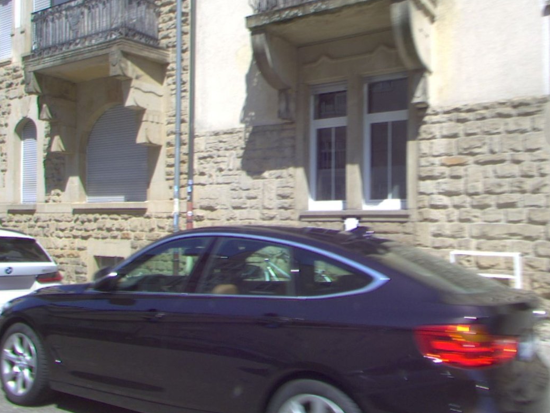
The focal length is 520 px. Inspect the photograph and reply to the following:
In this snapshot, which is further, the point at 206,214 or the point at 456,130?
the point at 206,214

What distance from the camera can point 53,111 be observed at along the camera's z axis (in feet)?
37.6

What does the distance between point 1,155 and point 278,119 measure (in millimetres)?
8584

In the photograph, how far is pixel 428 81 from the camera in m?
7.09

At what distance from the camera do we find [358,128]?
7.92m

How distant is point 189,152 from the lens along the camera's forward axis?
32.5ft

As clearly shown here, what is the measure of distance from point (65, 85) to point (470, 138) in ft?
29.1

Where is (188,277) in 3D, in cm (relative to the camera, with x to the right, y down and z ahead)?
(-57, 46, 353)

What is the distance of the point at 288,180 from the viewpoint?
28.3 feet

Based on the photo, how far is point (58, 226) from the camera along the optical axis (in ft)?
40.1

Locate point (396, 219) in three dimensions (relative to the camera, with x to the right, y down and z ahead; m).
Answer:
(1.80, 0.18, 7.52)

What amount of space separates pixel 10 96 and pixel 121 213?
5.15m

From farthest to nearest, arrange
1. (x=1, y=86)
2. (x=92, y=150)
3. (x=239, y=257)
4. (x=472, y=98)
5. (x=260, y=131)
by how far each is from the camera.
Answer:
(x=1, y=86) → (x=92, y=150) → (x=260, y=131) → (x=472, y=98) → (x=239, y=257)

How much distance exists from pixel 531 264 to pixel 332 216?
9.73ft

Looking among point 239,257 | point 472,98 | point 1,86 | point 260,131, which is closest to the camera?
point 239,257

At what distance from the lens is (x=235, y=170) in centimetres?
930

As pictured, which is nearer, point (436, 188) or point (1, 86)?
point (436, 188)

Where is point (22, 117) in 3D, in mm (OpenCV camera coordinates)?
(-6199, -2109, 13258)

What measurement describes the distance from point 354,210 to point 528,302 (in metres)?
2.74

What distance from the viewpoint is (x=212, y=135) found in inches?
380

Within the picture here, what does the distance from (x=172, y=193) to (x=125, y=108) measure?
251cm

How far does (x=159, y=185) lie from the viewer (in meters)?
10.4
